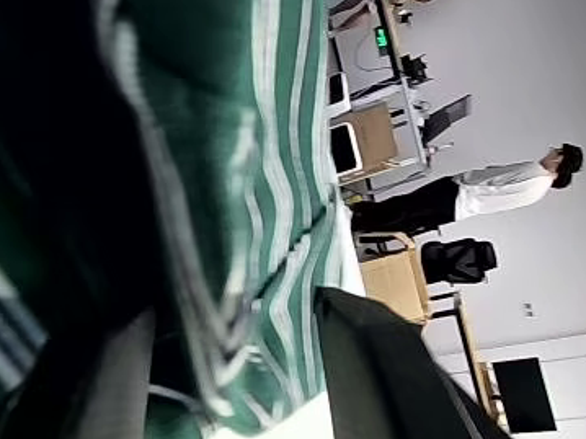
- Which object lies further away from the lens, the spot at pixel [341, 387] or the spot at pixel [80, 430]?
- Comparing the spot at pixel [341, 387] with the spot at pixel [80, 430], the object at greater depth is the spot at pixel [341, 387].
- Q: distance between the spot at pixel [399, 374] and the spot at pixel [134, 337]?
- A straight line from the spot at pixel [399, 374] to the spot at pixel [134, 337] would be 4 centimeters long.
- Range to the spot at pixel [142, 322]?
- Relative to the camera, the spot at pixel [142, 322] sits at a depth of 8 centimeters.
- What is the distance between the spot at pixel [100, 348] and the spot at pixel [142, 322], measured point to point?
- The distance from the spot at pixel [100, 348] to the spot at pixel [142, 322] is 1 centimeter.
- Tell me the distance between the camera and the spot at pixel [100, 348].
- The spot at pixel [100, 348] has a depth from the camera of 7 centimeters.
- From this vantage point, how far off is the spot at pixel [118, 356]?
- The image puts the spot at pixel [118, 356] at a depth of 7 centimeters.
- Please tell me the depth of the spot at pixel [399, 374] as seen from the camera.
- The distance from the camera to the spot at pixel [399, 374] comes out to 7 centimeters.
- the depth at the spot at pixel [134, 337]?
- The spot at pixel [134, 337] sits 8 centimeters from the camera.
